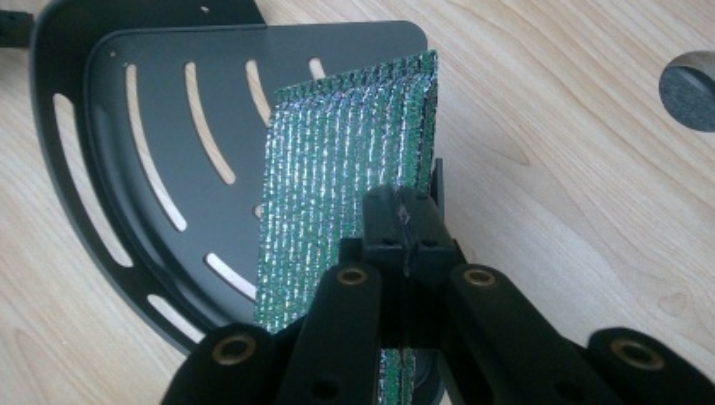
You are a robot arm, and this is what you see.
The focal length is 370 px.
Q1. For this image, determine the depth of the pouch at (x=337, y=169). In millimeters, please. Reply in plain English.
A1. Around 142mm.

Q2. What distance separates the spot at (x=566, y=75) from the camera (millimeters)? Reply in plain English.
A2. The depth is 219mm.

Q3. From the viewpoint of this shot, is the slotted tray at (x=106, y=169) under 360mm away? Answer yes or no.
A3. yes

Q4. I'd like to know the distance between the pouch at (x=337, y=169) and the slotted tray at (x=106, y=169). In millimeters, please. Reply in plain English.
A4. I get 173mm.

Q5. How far away from the viewer does the spot at (x=245, y=28) sit (millimeters)? Reply in plain English.
A5. 237mm from the camera.

